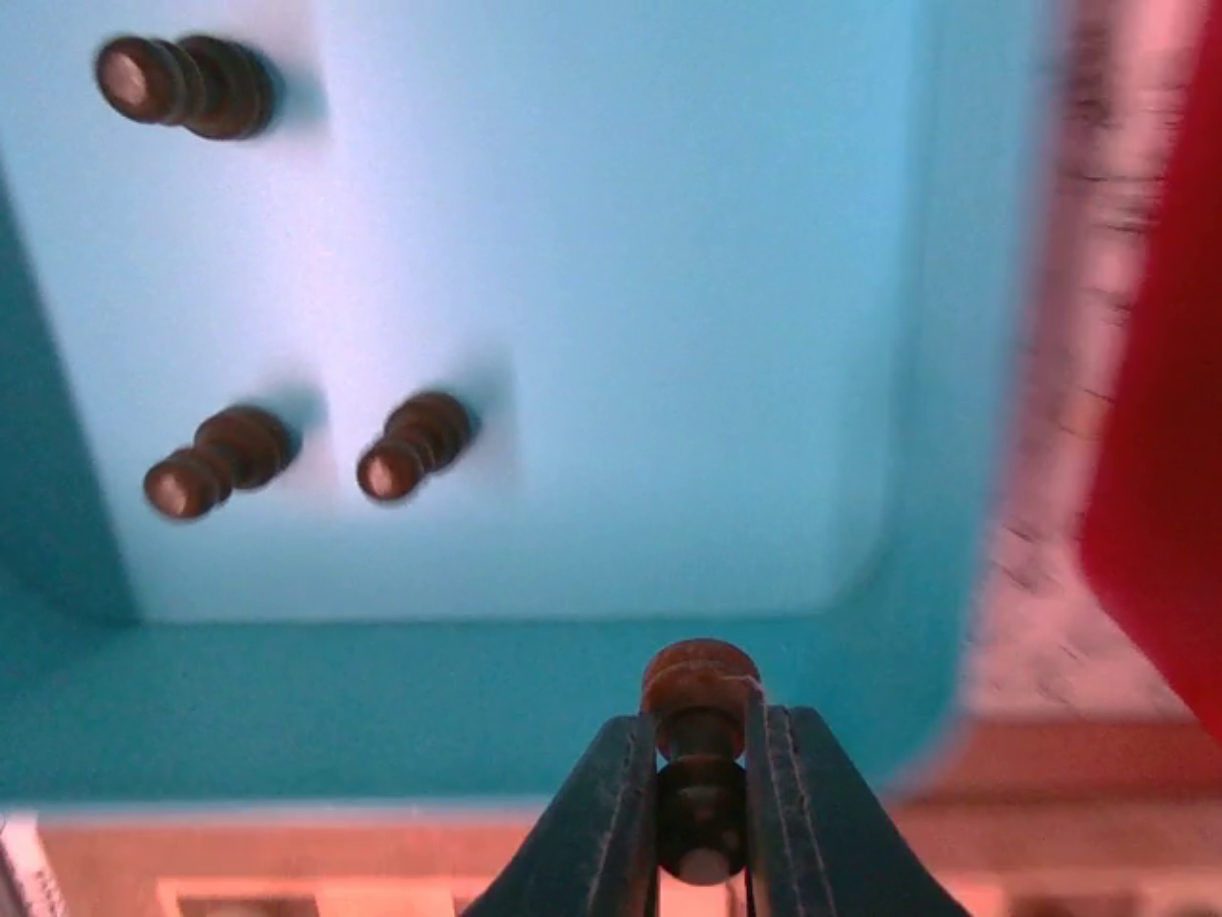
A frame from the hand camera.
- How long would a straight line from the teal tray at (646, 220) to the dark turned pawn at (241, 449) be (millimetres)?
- 85 mm
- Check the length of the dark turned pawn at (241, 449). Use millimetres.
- 27 mm
